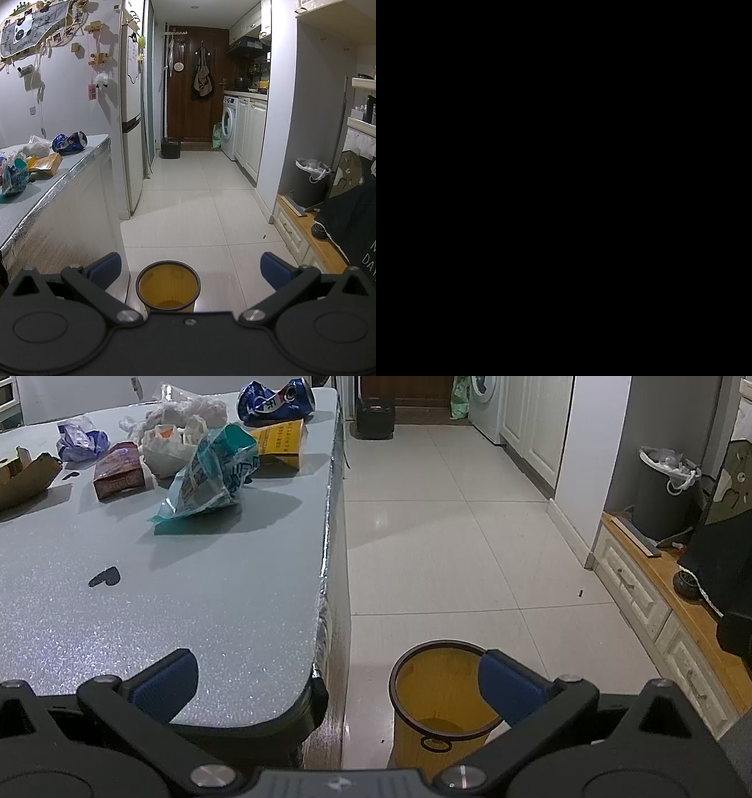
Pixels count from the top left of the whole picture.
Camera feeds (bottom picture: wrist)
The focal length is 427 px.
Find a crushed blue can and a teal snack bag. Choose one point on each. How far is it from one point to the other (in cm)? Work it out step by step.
Crushed blue can: pixel (277, 402), depth ≈ 53.9 cm
Teal snack bag: pixel (212, 481), depth ≈ 31.7 cm
Difference in the image plane ≈ 14.9 cm
Depth difference = 53.9 − 31.7 = 22.2 cm
Total distance = √(difference in the image plane² + depth difference²) = √(14.9² + 22.2²) = 26.7 cm
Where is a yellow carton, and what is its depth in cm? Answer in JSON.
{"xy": [280, 442], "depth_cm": 40.5}
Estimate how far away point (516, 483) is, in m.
2.143
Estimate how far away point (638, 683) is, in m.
1.003
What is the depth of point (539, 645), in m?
1.180
